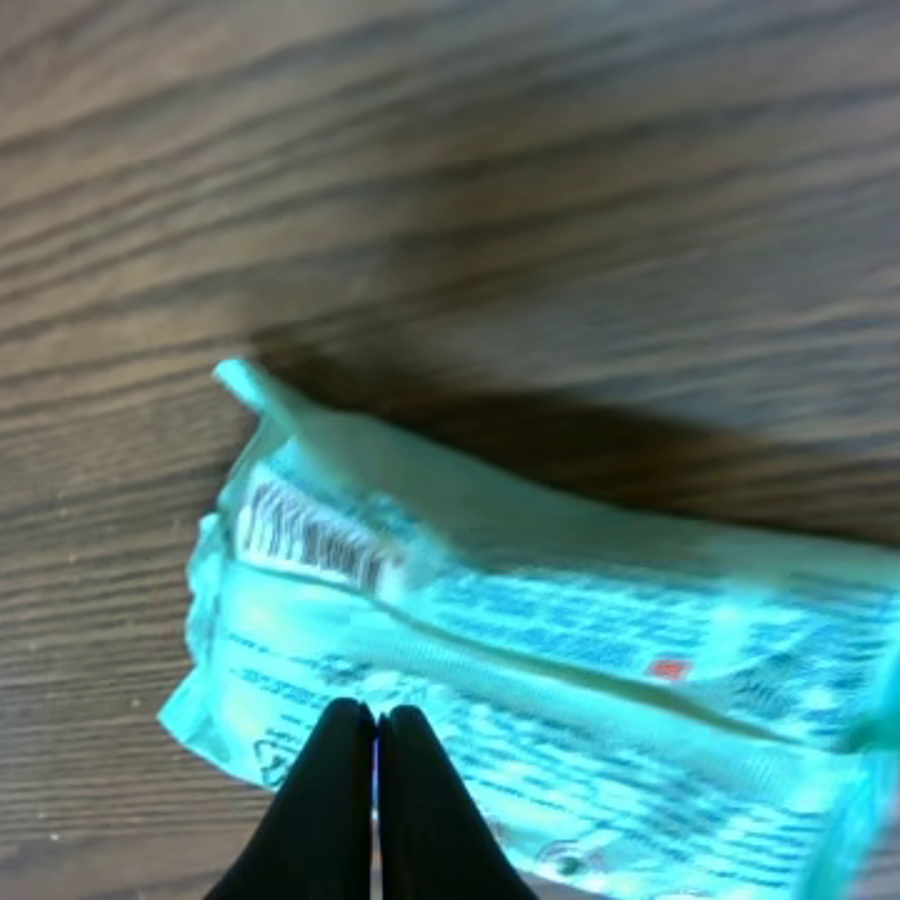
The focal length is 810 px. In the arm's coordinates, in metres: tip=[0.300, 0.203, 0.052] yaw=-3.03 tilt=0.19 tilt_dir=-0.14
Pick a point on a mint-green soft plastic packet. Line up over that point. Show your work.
Mint-green soft plastic packet: at (676, 676)
Spot straight below the gripper: (429, 568)
Gap right in the picture ≈ 0.041 m
Gap up in the picture ≈ -0.015 m
Picture right, in the arm's axes = (cos(yaw), sin(yaw)) = (cos(-3.03), sin(-3.03)) = (-0.994, -0.111)
Picture up, in the arm's axes = (-sin(yaw), cos(yaw)) = (0.111, -0.994)
Move = gap right × picture right + gap up × picture up = 0.041 × (-0.994, -0.111) + (-0.015) × (0.111, -0.994) = (-0.042, 0.010) m
Target = tip + move = (0.300, 0.203) + (-0.042, 0.010) = (0.258, 0.213) m
Length of the move = √((-0.042)² + 0.010²) = 0.043 m
Lined up before the move (within 0.02 m)? 0.043 ≥ 0.02, so no
